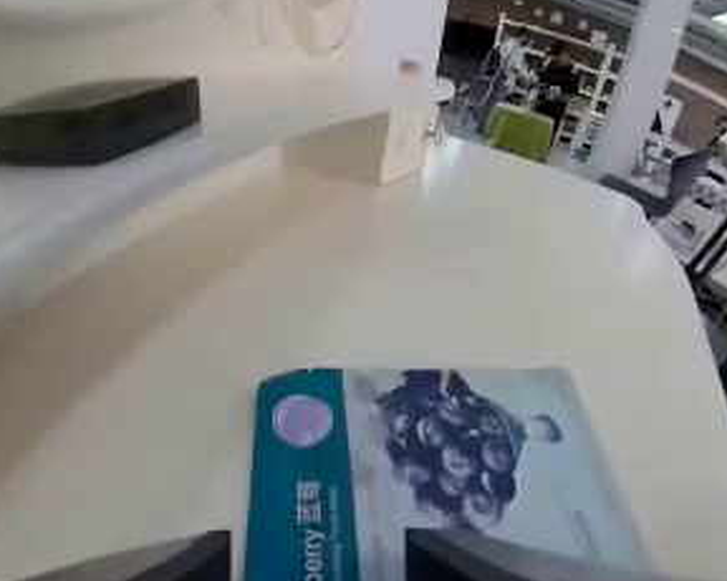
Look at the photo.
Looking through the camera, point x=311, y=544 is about 10.2cm away.
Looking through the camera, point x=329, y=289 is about 21.8cm away.
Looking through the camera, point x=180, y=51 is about 22.5cm away.
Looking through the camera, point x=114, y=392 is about 13.7cm away.
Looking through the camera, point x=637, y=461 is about 15.0cm away.
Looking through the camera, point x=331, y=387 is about 15.6cm away.
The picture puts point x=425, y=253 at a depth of 26.8cm.
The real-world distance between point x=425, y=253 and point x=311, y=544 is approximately 20.4cm.
